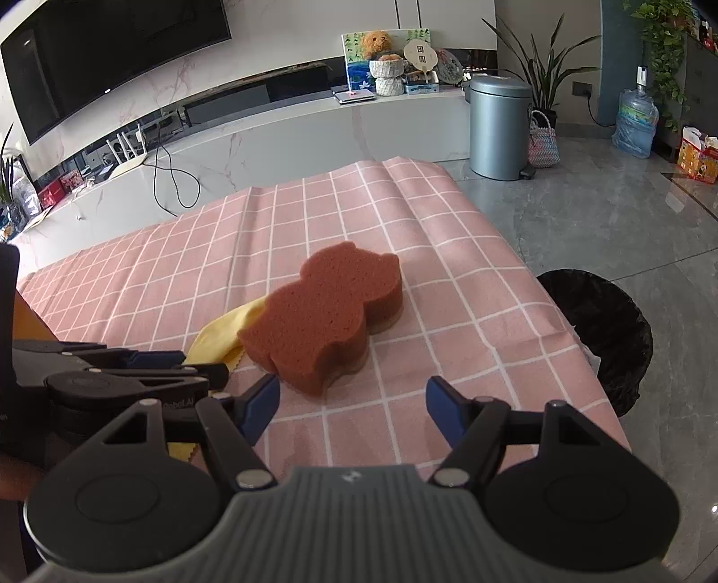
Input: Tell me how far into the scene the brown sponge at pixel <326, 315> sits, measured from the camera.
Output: 20.3 cm
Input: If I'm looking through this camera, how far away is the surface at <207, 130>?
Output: 124.2 cm
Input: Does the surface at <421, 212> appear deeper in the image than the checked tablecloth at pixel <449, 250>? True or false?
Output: true
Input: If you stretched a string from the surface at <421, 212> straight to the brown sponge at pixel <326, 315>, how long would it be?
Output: 18.4 cm
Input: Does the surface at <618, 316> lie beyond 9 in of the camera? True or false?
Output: true
